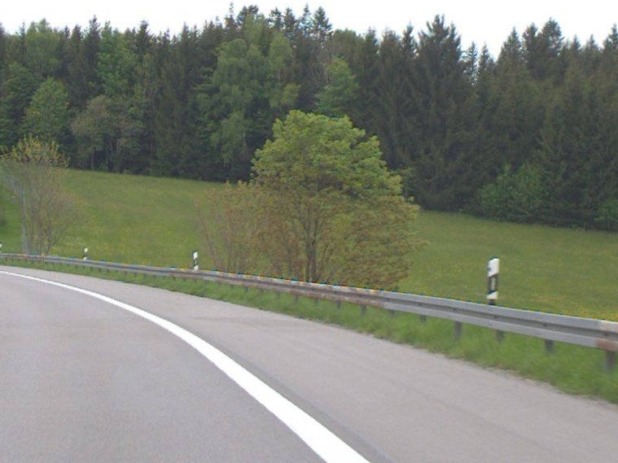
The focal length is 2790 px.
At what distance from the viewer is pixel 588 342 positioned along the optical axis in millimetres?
34725

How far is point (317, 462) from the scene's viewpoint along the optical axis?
64.1 feet

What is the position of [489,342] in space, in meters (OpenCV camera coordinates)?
(2.49, 1.52, 38.62)

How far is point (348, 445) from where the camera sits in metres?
20.9

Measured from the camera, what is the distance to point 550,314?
116 feet

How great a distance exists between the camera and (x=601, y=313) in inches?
1239

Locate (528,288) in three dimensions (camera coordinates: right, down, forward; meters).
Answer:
(2.99, 0.78, 38.25)

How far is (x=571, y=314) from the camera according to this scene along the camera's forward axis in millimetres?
33381

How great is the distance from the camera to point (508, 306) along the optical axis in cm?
3871

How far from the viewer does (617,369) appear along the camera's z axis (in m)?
29.9

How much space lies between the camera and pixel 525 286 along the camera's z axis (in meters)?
38.2
